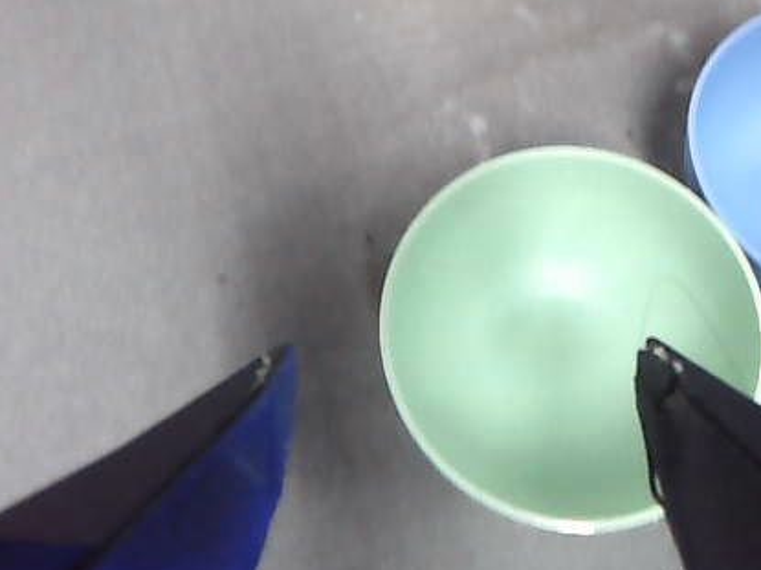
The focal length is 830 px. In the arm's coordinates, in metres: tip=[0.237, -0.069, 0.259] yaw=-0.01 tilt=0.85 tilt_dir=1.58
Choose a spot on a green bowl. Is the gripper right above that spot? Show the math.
Green bowl: pixel (574, 332)
Where the gripper would land: (480, 546)
Gap right in the image ≈ 0.045 m
Gap up in the image ≈ 0.091 m
Image right, in the arm's axes = (cos(yaw), sin(yaw)) = (cos(-0.01), sin(-0.01)) = (1.000, -0.010)
Image up, in the arm's axes = (-sin(yaw), cos(yaw)) = (0.010, 1.000)
Move = gap right × image right + gap up × image up = 0.045 × (1.000, -0.010) + 0.091 × (0.010, 1.000) = (0.046, 0.091) m
New position = tip + move = (0.237, -0.069) + (0.046, 0.091) = (0.283, 0.022) m
Distance to move = √(0.046² + 0.091²) = 0.102 m
Lined up (within 0.02 m)? 0.102 ≥ 0.02, so no
